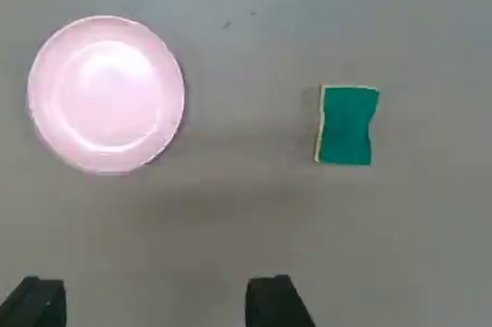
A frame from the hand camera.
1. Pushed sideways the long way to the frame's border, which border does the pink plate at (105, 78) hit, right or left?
right
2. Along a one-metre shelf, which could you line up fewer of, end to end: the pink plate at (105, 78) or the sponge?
the pink plate
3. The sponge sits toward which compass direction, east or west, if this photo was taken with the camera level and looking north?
east
